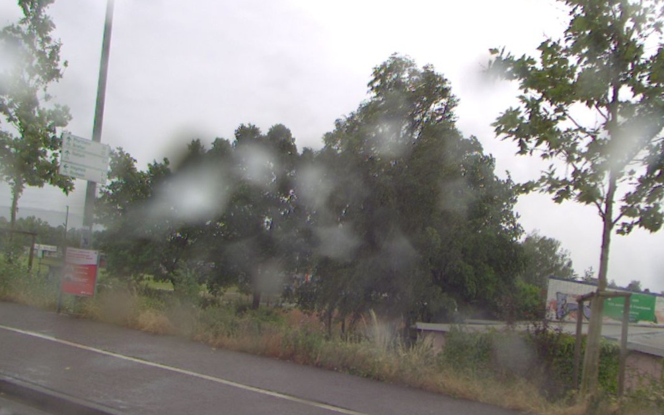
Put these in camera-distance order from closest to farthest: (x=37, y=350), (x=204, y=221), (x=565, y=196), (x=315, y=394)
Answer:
(x=315, y=394) → (x=37, y=350) → (x=565, y=196) → (x=204, y=221)

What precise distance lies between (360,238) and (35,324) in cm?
2678

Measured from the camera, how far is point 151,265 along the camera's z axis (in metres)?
50.0

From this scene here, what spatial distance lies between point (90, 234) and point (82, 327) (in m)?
2.40

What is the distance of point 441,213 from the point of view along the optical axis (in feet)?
135

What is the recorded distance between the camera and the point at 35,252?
53.6ft

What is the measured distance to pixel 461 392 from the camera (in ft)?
27.5

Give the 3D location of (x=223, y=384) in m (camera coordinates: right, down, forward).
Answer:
(-1.27, 2.00, 7.50)

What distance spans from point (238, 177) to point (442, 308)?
17414 millimetres

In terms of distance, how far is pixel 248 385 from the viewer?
760 centimetres

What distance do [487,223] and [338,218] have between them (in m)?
22.9

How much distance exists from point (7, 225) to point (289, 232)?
28.3m

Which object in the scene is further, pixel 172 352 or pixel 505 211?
pixel 505 211

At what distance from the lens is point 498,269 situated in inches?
2288

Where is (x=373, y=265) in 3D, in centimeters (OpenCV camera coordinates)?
(251, 336, 3918)

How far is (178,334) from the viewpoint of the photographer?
11257 mm

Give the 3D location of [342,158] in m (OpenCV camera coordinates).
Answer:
(0.60, -2.56, 36.74)

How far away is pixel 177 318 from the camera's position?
12.2 m

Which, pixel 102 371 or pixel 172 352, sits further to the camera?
pixel 172 352

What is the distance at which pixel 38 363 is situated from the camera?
7.73 m

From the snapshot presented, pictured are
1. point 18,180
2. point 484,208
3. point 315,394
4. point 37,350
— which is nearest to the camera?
point 315,394

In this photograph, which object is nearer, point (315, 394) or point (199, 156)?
point (315, 394)

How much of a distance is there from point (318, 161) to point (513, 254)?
26274mm
